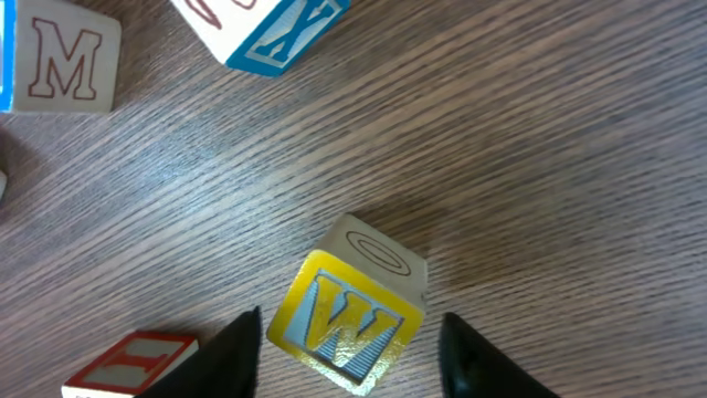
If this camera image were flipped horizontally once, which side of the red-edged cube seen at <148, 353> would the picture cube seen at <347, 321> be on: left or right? left
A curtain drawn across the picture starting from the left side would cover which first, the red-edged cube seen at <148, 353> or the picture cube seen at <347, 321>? the red-edged cube
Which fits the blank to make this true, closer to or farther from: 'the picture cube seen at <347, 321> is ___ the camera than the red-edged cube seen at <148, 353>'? closer to
